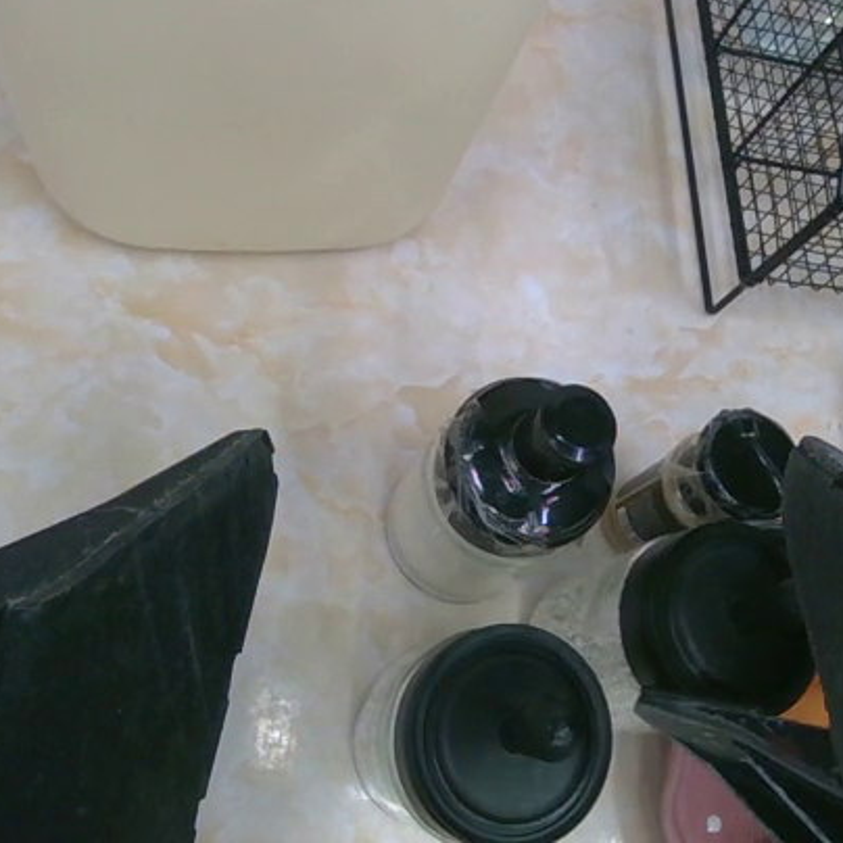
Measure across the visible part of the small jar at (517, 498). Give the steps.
True size ≈ 5.3 cm
Endpoints: (440, 436), (570, 541)
Apparent size = sqrt((570 - 440)^2 + (541 - 436)^2) = 167 px
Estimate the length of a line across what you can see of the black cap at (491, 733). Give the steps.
True size ≈ 6.3 cm
Endpoints: (397, 733), (610, 733)
Apparent size = 610 - 397 = 213 px
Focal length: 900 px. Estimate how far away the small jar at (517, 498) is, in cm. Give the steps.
Distance from the camera = focal length * true size / apparent size = 900 * 5.3 / 167 = 28.6 cm
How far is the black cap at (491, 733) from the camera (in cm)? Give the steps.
Distance from the camera = focal length * true size / apparent size = 900 * 6.3 / 213 = 26.6 cm
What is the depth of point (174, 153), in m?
0.320
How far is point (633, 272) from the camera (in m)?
0.469
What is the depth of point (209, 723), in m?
0.121
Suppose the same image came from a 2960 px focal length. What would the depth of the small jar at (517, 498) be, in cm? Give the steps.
Distance from the camera = focal length * true size / apparent size = 2960 * 5.3 / 167 = 93.9 cm
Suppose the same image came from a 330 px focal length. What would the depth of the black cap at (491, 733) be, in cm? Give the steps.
Distance from the camera = focal length * true size / apparent size = 330 * 6.3 / 213 = 9.8 cm
